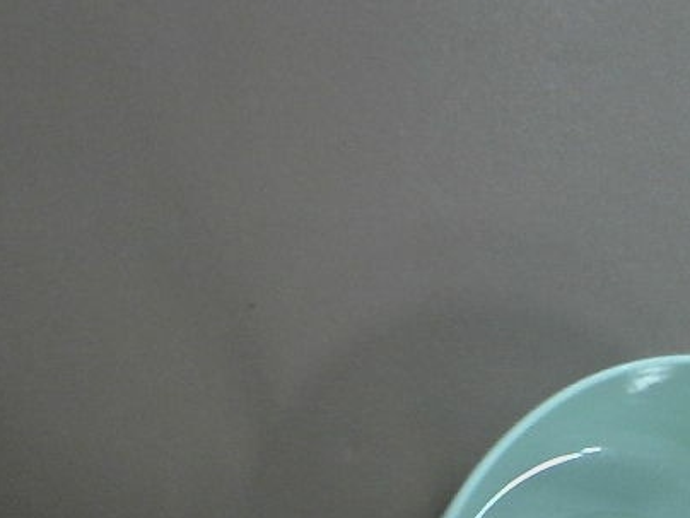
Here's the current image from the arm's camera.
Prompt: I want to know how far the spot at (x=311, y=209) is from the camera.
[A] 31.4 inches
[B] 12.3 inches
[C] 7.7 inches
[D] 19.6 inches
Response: C

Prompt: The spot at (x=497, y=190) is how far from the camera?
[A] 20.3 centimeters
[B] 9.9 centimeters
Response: A

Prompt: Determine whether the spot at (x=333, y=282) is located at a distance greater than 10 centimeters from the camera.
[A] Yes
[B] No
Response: A

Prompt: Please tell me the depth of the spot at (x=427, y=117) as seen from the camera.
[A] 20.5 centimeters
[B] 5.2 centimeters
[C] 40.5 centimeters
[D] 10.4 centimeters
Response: A

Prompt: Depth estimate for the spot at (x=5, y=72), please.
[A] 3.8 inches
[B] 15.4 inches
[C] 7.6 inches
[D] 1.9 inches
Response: C

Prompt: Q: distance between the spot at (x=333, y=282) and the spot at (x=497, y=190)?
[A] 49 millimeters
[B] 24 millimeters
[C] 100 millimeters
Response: A

